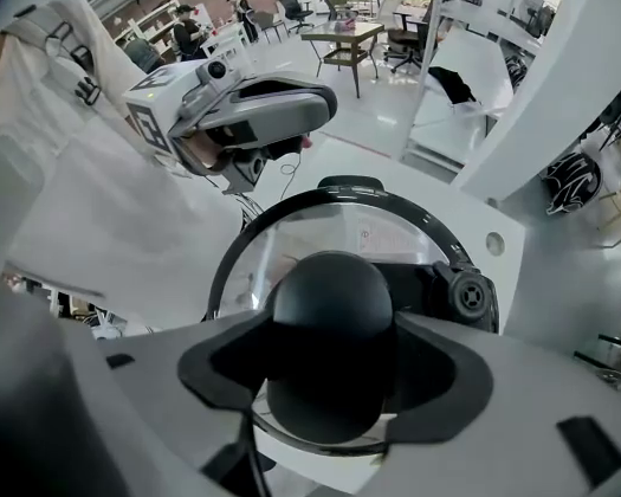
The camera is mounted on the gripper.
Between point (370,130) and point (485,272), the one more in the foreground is point (485,272).
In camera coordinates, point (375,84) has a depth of 1.4 m.
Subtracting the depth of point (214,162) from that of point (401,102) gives 1.1 m.
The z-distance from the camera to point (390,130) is 1.2 m.
